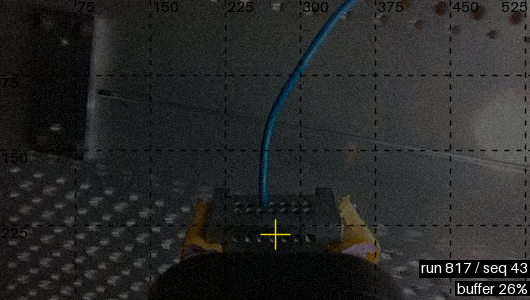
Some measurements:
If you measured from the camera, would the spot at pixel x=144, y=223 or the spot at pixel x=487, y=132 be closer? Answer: spot at pixel x=487, y=132
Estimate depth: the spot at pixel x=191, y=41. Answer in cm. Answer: 24.1
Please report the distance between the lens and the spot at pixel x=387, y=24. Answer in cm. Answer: 21.7
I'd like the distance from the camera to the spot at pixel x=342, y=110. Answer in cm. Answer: 23.2
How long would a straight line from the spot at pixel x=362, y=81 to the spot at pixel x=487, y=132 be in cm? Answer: 7.7
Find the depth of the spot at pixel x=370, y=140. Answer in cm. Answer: 23.2
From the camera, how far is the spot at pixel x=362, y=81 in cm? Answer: 22.6
